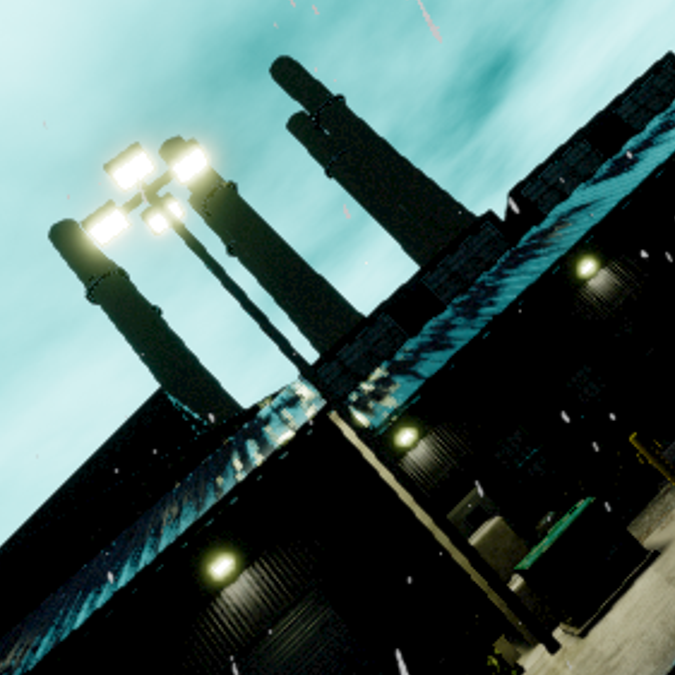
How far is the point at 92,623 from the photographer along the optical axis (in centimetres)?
1475

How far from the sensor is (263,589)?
20542mm

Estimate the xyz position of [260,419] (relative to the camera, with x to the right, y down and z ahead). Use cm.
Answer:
(-195, 197, 2045)

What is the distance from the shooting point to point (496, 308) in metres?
22.6

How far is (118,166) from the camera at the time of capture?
12.4 metres

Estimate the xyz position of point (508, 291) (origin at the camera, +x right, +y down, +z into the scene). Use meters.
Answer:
(5.25, -1.52, 23.31)

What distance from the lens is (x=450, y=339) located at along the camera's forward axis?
23.6m

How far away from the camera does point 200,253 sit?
13101 mm

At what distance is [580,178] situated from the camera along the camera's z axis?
107 feet

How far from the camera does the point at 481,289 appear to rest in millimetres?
26484

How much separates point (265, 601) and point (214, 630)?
1395mm

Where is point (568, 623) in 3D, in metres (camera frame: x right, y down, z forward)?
(3.18, 3.83, 10.93)

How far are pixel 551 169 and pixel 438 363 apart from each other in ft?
49.6

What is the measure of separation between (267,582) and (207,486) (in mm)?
4381

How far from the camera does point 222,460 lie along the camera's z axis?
759 inches

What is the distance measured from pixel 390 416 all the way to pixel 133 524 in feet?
23.7
